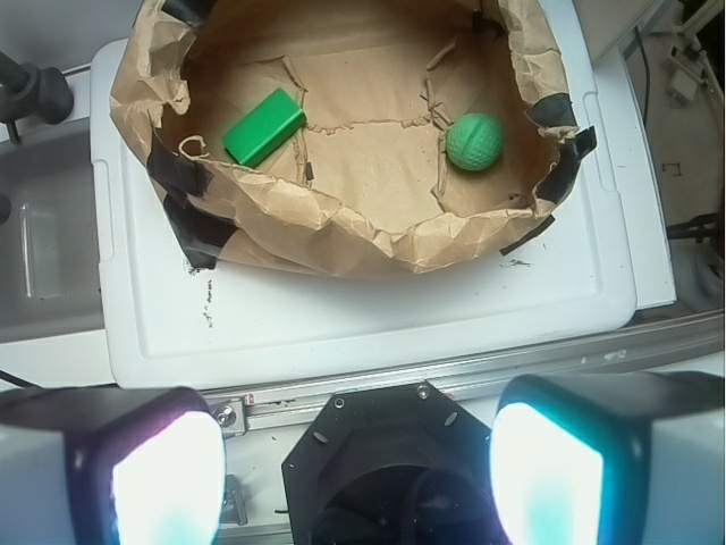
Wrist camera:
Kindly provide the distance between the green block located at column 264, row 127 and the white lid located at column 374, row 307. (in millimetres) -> around 158 millimetres
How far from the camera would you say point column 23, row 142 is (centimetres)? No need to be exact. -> around 31 centimetres
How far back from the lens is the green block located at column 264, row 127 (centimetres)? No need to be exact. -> around 28 centimetres
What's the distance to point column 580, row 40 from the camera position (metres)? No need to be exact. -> around 0.29 metres
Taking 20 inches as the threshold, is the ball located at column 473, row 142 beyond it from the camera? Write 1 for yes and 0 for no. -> 0
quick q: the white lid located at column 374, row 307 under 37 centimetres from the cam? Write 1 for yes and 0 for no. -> 1
